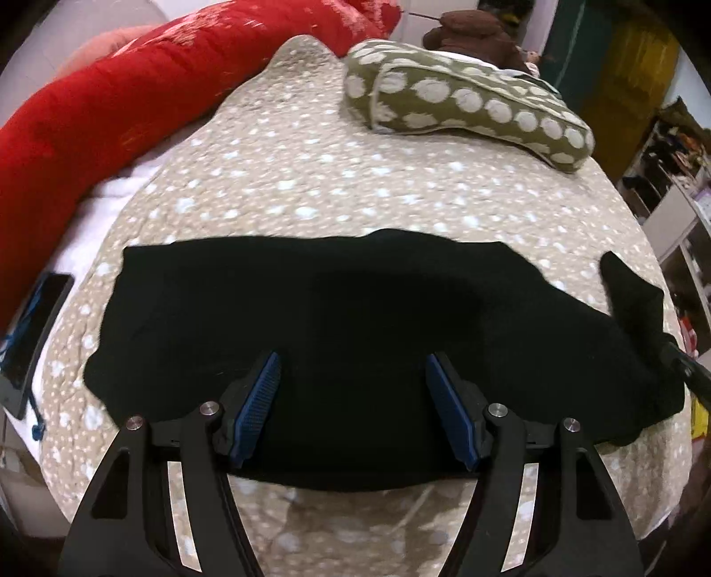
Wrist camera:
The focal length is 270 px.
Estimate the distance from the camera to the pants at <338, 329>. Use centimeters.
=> I'd estimate 12.7 cm.
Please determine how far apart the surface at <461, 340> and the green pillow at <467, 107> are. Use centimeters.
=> roughly 28.9 cm
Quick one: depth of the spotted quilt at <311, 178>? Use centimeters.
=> Estimated at 23.6 cm.
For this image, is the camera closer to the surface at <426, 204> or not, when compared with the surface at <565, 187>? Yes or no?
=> Yes
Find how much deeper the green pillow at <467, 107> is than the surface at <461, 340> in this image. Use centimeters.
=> About 12.6 cm.
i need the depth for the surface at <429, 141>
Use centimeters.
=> That's 29.8 cm.
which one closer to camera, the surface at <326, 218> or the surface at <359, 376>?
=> The surface at <359, 376> is nearer.
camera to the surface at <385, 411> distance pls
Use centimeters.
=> Close to 10.9 cm.
